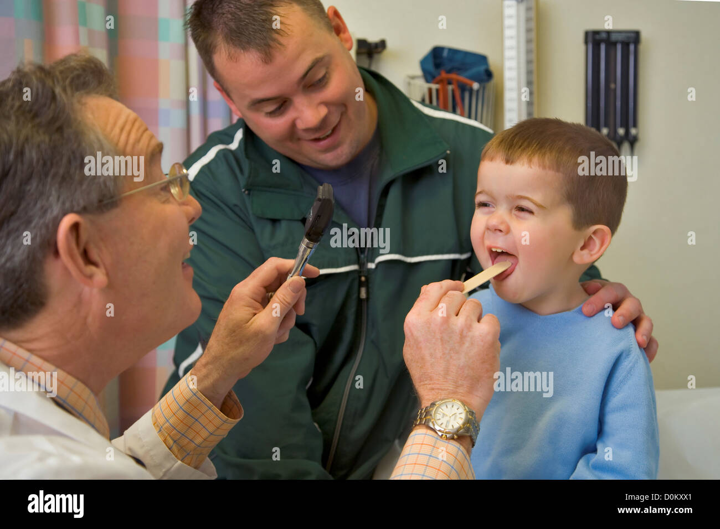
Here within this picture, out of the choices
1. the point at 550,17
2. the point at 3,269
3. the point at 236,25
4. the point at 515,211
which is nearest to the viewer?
the point at 3,269

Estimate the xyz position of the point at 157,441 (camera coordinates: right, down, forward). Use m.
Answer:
(-0.31, 0.27, 0.92)

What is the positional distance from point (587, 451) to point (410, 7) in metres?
1.12

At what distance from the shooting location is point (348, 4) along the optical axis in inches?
61.2

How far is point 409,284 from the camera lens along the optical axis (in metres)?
1.25

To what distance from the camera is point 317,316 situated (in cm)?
120

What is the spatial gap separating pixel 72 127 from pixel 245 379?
2.00 feet

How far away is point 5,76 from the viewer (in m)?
1.30

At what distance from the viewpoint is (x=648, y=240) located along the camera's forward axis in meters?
1.39

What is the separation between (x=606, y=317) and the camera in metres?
0.98

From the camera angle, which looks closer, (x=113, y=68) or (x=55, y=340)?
(x=55, y=340)

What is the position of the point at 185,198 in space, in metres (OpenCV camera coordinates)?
(-0.24, -0.09, 0.85)

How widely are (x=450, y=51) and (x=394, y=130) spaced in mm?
428

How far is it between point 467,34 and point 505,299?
2.87 feet

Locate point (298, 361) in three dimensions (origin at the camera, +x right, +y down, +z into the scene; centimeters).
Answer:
(-12, 19, 118)

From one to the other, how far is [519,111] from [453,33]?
26 centimetres

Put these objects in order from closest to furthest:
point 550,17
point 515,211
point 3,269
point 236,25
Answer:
point 3,269
point 515,211
point 236,25
point 550,17

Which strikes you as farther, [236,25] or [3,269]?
[236,25]

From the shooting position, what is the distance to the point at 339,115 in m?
1.25

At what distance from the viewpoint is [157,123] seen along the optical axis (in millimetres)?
1650

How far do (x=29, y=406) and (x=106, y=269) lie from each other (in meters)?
0.18

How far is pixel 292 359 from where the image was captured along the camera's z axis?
1.18 metres
